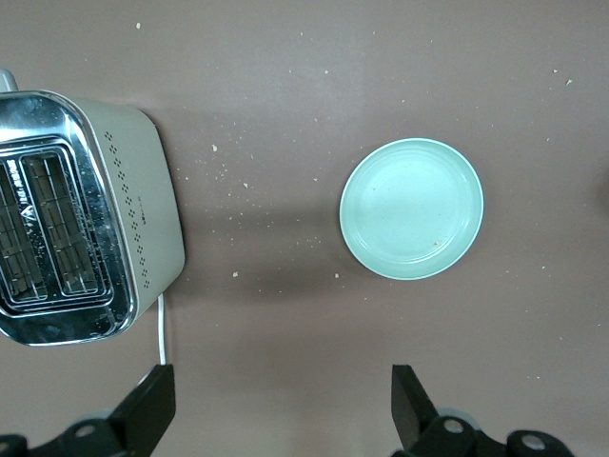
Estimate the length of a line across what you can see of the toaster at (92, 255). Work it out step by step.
Real size: about 24.2 cm
Edge pixels: (92, 101), (92, 340)
Size in the image = 340 - 101 = 239 px
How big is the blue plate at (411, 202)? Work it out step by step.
Real size: about 19.9 cm
Edge pixels: (340, 208), (482, 208)
Size in the image = 482 - 340 = 142 px
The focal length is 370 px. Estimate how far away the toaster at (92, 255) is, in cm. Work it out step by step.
Distance = focal length * real size / size in the image = 370 * 24.2 / 239 = 37.5 cm
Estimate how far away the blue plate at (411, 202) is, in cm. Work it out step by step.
Distance = focal length * real size / size in the image = 370 * 19.9 / 142 = 51.9 cm
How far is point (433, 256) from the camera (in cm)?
53.9
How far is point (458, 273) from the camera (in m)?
0.554
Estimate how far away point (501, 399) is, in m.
0.610
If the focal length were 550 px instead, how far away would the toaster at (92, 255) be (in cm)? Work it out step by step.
Distance = focal length * real size / size in the image = 550 * 24.2 / 239 = 55.7 cm
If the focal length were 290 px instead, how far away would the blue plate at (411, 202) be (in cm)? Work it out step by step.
Distance = focal length * real size / size in the image = 290 * 19.9 / 142 = 40.6 cm
